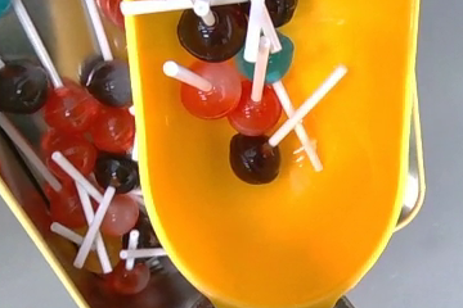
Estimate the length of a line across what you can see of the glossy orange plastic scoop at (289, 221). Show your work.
Real size ≈ 5.3 cm
Endpoints: (153, 221), (395, 221)
Size in the image = 395 - 153 = 242 px
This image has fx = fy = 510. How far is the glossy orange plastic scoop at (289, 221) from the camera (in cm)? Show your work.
Distance = focal length · real size / size in the image = 510 · 5.3 / 242 = 11.2 cm
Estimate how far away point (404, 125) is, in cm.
11.1
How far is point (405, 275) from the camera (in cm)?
27.0
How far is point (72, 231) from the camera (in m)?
0.15
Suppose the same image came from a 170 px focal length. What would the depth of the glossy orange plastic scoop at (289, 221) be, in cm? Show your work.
Distance = focal length · real size / size in the image = 170 · 5.3 / 242 = 3.7 cm
